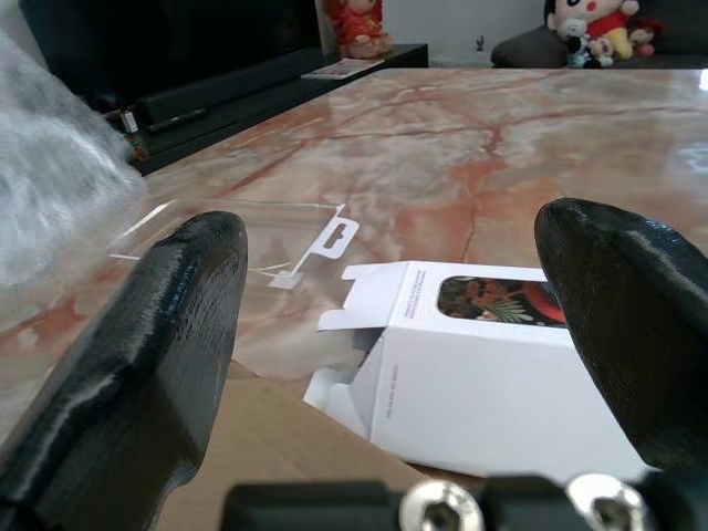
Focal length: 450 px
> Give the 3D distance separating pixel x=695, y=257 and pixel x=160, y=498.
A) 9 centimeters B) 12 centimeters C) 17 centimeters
A) 9 centimeters
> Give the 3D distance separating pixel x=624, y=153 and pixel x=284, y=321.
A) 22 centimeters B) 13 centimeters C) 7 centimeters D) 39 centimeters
D) 39 centimeters
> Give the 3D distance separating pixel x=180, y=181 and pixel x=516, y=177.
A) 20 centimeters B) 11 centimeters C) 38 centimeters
C) 38 centimeters
